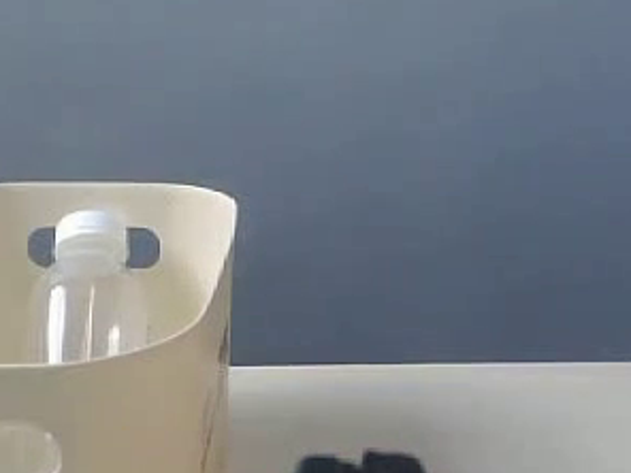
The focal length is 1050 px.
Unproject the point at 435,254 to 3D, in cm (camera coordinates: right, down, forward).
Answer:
(11.4, 1.7, 99.2)

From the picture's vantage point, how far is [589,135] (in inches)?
37.61

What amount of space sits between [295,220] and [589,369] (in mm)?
351

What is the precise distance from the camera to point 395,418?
64.4 cm

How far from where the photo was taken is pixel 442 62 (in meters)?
0.928

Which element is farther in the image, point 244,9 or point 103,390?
point 244,9

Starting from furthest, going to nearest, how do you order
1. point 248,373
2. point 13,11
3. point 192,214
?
point 13,11
point 248,373
point 192,214

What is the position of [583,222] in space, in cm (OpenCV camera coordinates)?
(25.4, -1.3, 98.5)

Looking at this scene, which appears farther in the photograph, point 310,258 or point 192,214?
point 310,258

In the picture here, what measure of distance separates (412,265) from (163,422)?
1.972 ft

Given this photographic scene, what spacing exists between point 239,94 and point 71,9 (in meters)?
0.157

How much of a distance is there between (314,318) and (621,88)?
1.169 feet

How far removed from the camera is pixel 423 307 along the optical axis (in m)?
1.010

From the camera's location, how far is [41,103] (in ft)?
3.052

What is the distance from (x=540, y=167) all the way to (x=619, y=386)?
1.061ft

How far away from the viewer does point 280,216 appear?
97.3 centimetres

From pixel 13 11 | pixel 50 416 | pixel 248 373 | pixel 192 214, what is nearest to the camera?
pixel 50 416

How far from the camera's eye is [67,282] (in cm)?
61.7

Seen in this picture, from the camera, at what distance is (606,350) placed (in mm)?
1030

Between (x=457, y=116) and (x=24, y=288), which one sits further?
(x=457, y=116)

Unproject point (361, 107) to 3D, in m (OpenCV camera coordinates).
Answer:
(0.041, -0.116, 0.941)

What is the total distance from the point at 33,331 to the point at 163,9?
14.87 inches

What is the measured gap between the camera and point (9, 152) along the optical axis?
94.5 cm
